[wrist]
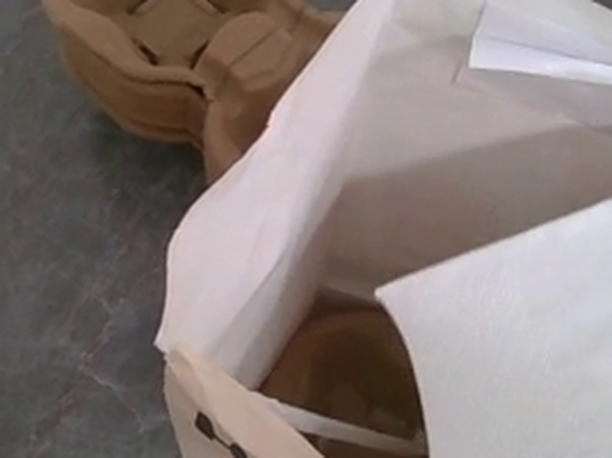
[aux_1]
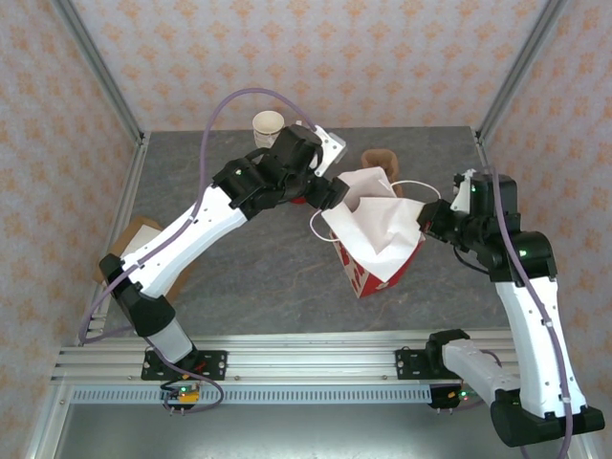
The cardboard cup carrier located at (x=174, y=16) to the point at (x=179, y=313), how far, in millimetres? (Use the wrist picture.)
311

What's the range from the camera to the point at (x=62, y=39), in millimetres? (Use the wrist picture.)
408

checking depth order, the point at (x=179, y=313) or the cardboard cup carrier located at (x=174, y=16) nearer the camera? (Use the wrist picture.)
point at (x=179, y=313)

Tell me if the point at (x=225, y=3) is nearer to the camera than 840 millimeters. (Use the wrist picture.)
yes

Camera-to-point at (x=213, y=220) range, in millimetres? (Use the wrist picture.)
172

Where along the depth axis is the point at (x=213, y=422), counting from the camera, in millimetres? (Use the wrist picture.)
160

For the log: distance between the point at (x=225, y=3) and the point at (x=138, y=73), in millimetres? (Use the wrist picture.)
84

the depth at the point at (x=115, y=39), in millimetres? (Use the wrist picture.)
394

